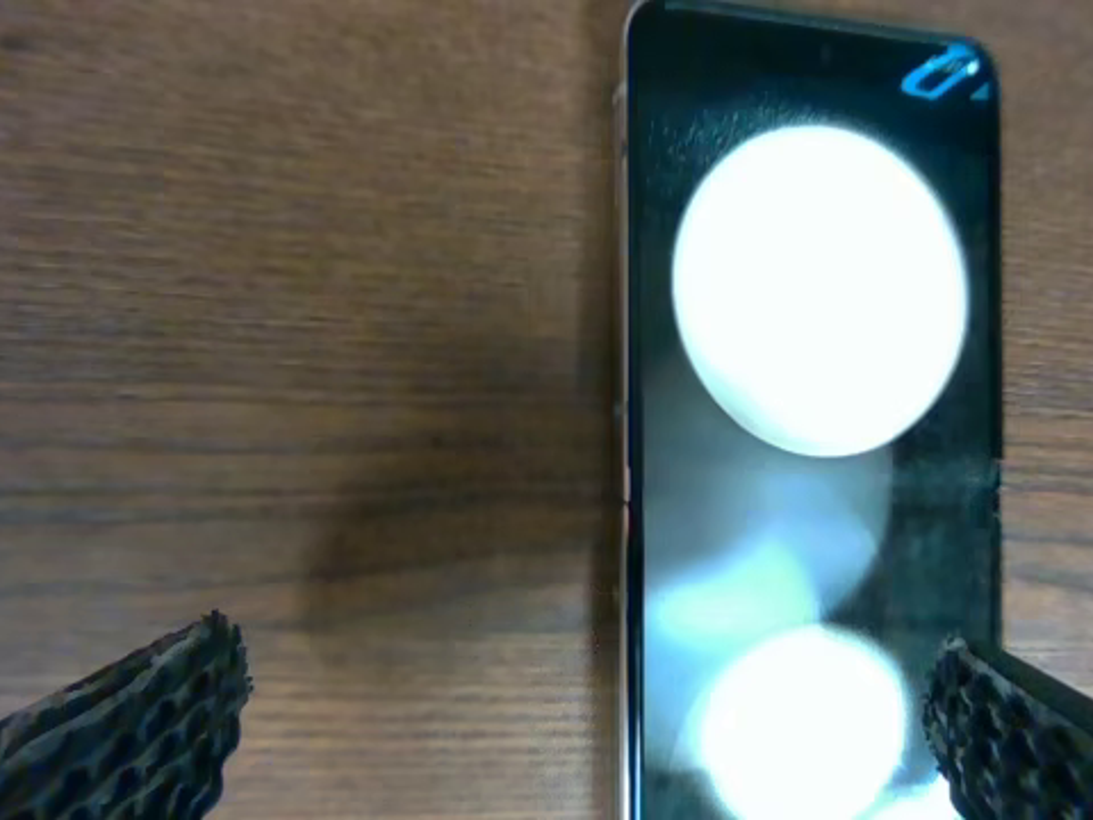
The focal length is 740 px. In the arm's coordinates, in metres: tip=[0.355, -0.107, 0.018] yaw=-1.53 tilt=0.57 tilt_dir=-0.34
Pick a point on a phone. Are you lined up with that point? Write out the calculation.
Phone: at (811, 124)
Going straight down, the gripper lands at: (557, 628)
Gap right in the picture ≈ 0.042 m
Gap up in the picture ≈ 0.086 m
Picture right, in the arm's axes = (cos(yaw), sin(yaw)) = (cos(-1.53), sin(-1.53)) = (0.041, -0.999)
Picture up, in the arm's axes = (-sin(yaw), cos(yaw)) = (0.999, 0.041)
Move = gap right · picture right + gap up · picture up = 0.042 · (0.041, -0.999) + 0.086 · (0.999, 0.041) = (0.088, -0.038) m
Target = tip + move = (0.355, -0.107) + (0.088, -0.038) = (0.443, -0.145) m
Length of the move = √(0.088² + (-0.038)²) = 0.096 m
Lined up (within 0.02 m)? 0.096 ≥ 0.02, so no
